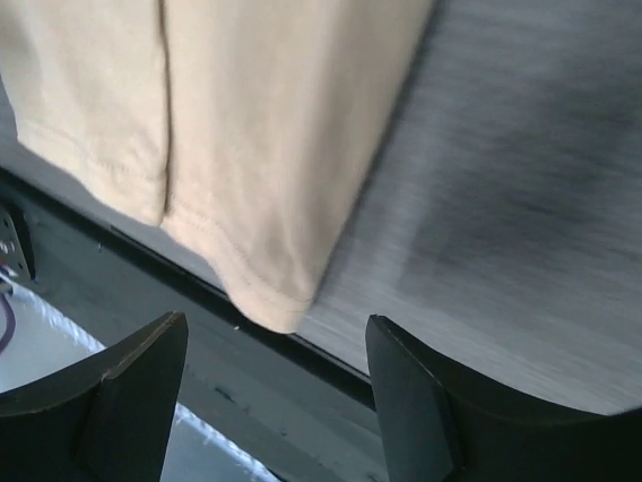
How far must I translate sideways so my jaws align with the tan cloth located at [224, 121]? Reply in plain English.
Just about 20 millimeters to the left.
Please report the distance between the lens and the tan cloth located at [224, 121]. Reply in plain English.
Close to 169 millimeters.
